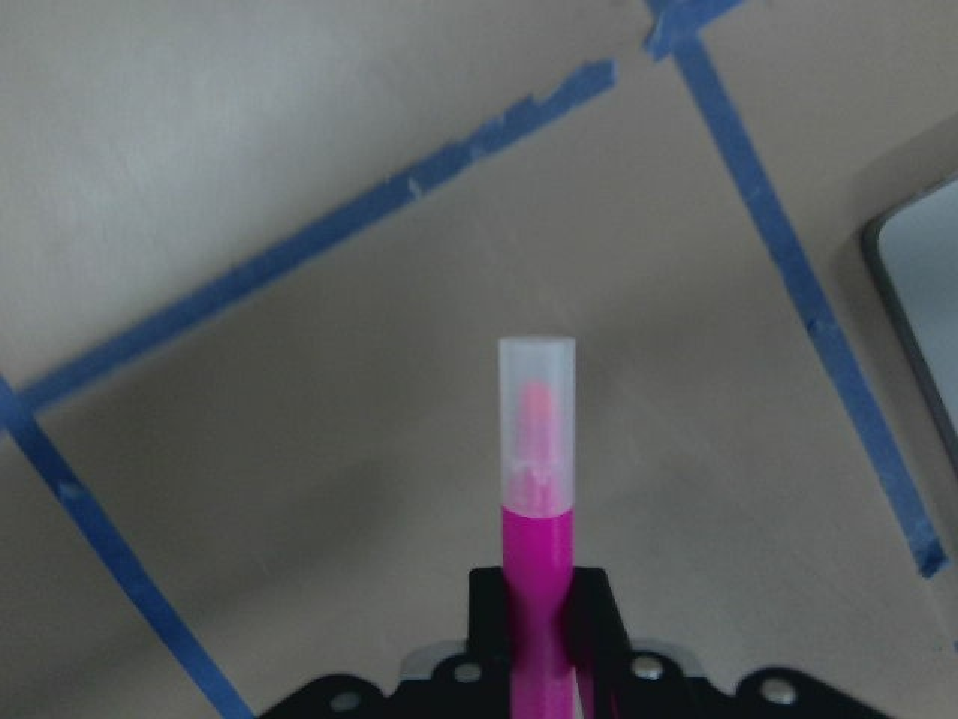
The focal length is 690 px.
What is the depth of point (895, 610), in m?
0.248
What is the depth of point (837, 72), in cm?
20.9
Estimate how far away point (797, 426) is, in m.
0.232
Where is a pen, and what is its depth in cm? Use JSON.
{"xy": [536, 366], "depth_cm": 14.1}
